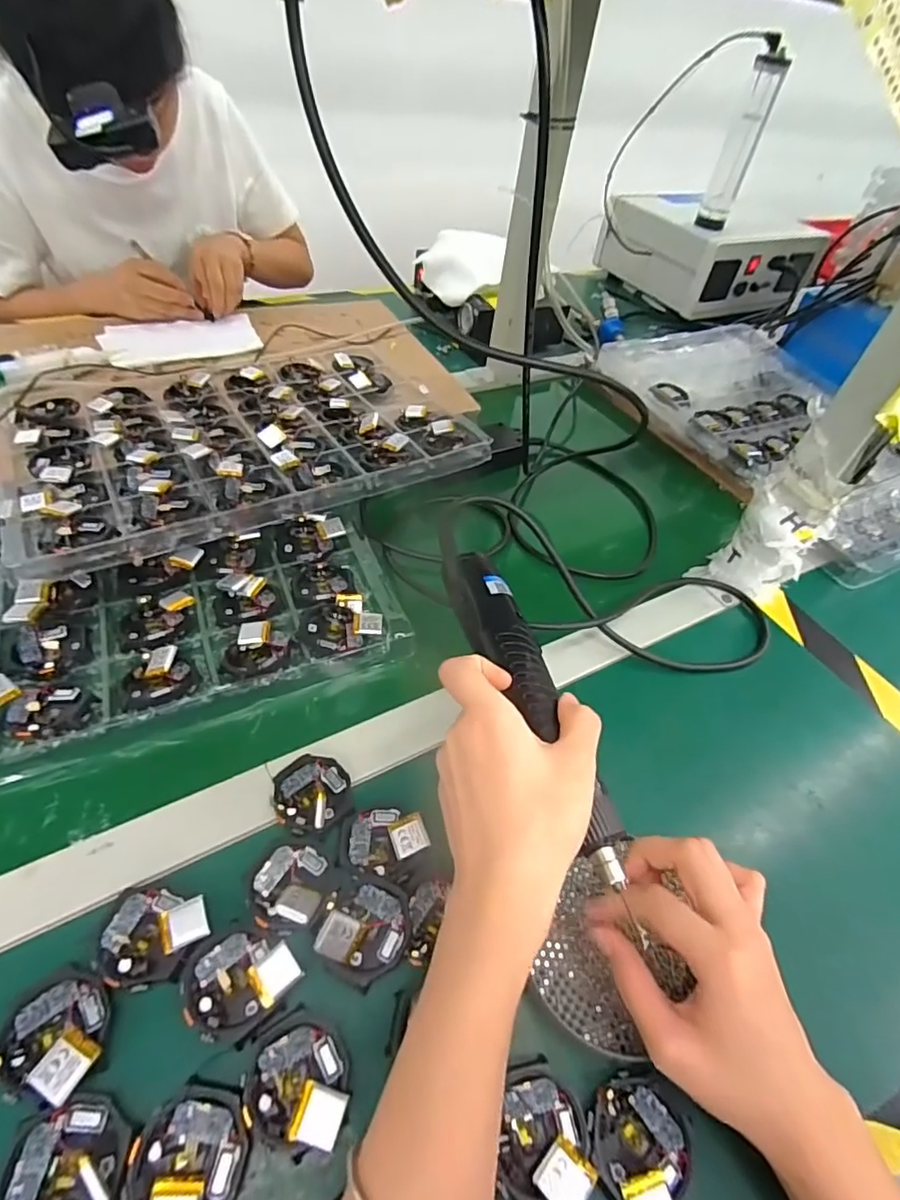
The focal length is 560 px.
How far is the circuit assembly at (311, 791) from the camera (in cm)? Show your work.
Edge pixels: (309, 754), (309, 836)
True size ≈ 5.2 cm
Apparent size = 836 − 754 = 82 px
Distance = focal length × true size / apparent size = 560 × 5.2 / 82 = 35.5 cm
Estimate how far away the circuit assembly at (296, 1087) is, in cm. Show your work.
Edge pixels: (297, 1011), (297, 1163)
True size ≈ 7.3 cm
Apparent size = 1163 − 1011 = 152 px
Distance = focal length × true size / apparent size = 560 × 7.3 / 152 = 26.9 cm
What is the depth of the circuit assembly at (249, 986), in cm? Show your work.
Edge pixels: (180, 978), (301, 978)
True size ≈ 6.4 cm
Apparent size = 301 − 180 = 121 px
Distance = focal length × true size / apparent size = 560 × 6.4 / 121 = 29.6 cm
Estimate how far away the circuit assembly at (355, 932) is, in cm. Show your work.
Edge pixels: (386, 885), (340, 977)
True size ≈ 5.8 cm
Apparent size = √((386 − 340)² + (977 − 885)²) = 103 px
Distance = focal length × true size / apparent size = 560 × 5.8 / 103 = 31.5 cm
